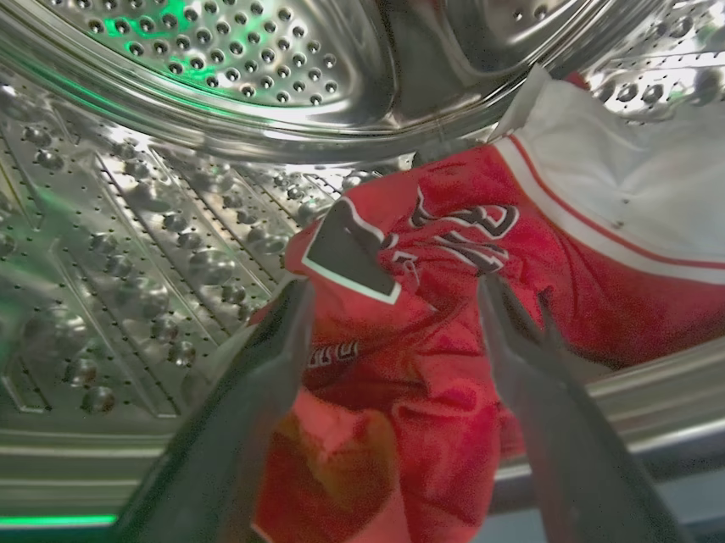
How far is the spot at pixel x=454, y=4 from me, looking through this camera in cm? Number only.
30.1
Depth to the spot at pixel x=386, y=20, please. (in cm) Number only.
31.1
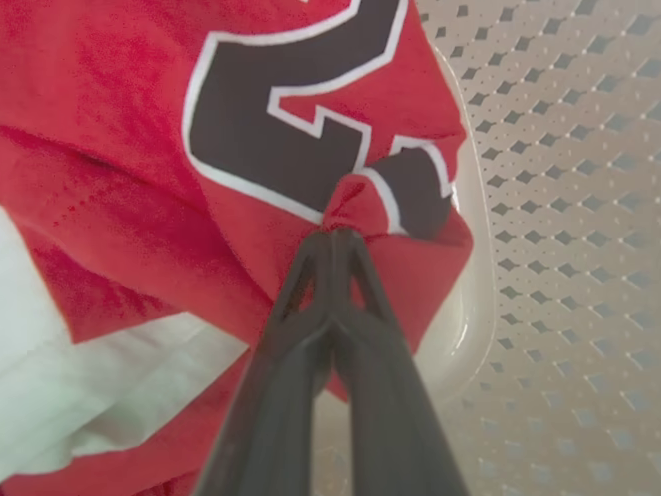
How far is the spot at pixel x=525, y=352 from me, looking through this camera in cm? Number only.
21.9
Depth to the spot at pixel x=435, y=12, please. (in cm) Number only.
19.2
